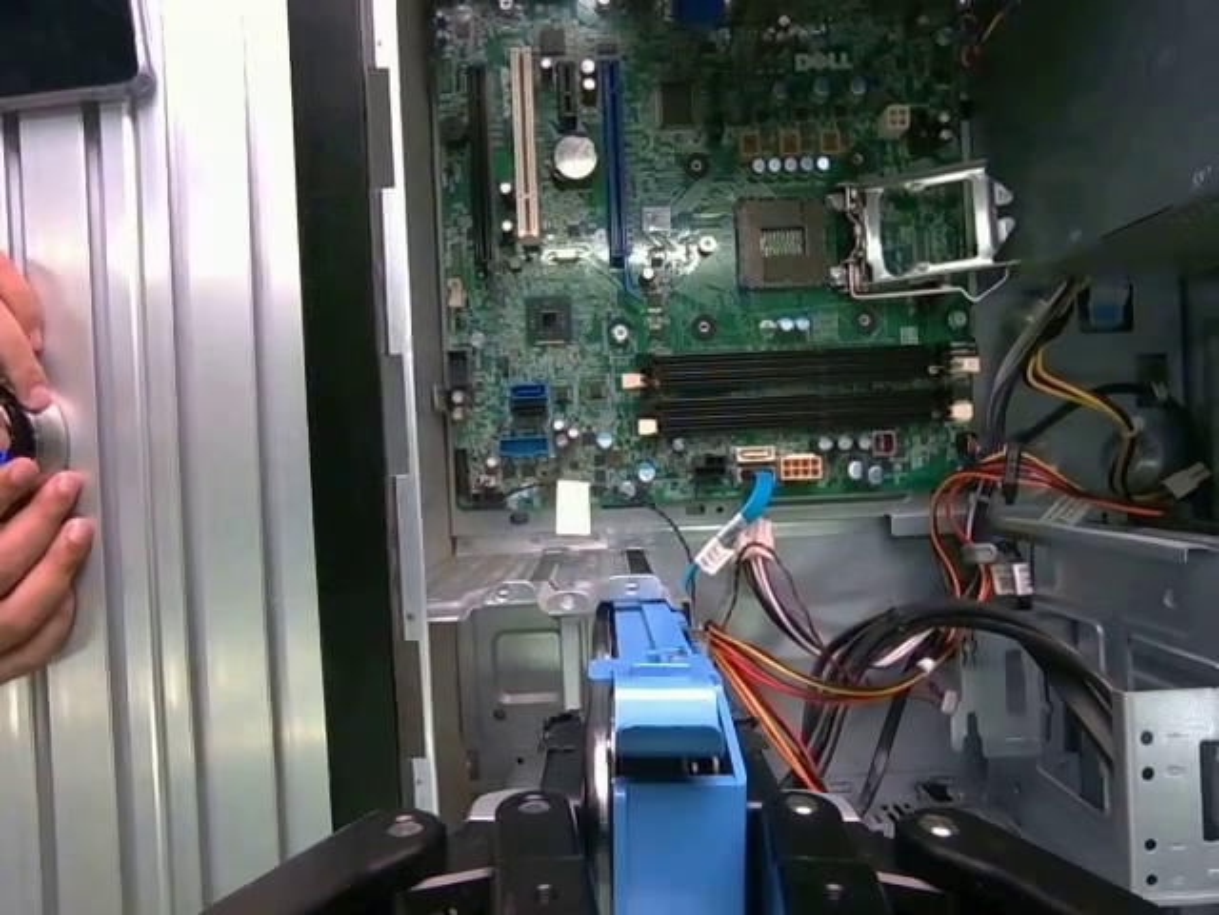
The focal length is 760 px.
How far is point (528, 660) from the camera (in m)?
0.371
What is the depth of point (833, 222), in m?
0.353
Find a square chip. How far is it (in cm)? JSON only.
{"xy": [781, 233], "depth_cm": 35.3}
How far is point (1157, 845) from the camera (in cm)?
21.0
